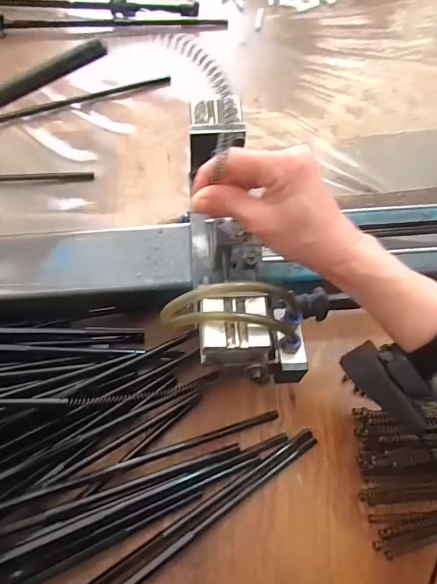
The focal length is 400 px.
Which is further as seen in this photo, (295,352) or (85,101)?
(85,101)

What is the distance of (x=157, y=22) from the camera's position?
71.4 cm

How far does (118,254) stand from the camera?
0.42 m

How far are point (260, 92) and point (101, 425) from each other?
0.56m

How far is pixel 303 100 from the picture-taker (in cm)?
65.0

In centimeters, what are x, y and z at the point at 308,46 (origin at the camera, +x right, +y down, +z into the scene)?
(14.8, -40.6, 71.0)

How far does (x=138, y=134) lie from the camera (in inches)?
23.90

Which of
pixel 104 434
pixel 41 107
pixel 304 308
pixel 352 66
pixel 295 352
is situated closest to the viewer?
pixel 295 352

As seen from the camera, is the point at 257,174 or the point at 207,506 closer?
the point at 257,174

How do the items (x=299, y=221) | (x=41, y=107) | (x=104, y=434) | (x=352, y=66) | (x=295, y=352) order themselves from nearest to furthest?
(x=299, y=221) → (x=295, y=352) → (x=104, y=434) → (x=41, y=107) → (x=352, y=66)

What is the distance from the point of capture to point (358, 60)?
27.21 inches

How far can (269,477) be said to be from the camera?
15.61 inches

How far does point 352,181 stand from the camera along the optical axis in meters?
0.59

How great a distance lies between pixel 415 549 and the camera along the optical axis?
0.37 m

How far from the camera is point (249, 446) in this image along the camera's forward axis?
41.0cm

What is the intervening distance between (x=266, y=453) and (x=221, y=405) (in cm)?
6.8

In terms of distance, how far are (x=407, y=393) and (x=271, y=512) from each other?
0.19 meters

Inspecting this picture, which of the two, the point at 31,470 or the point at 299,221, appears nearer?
the point at 299,221

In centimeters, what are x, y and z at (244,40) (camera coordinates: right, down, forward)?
(4.2, -42.3, 71.5)

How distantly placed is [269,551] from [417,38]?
80.2cm

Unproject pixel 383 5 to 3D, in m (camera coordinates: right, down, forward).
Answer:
(0.282, -0.491, 0.751)

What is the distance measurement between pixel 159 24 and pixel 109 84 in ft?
0.53
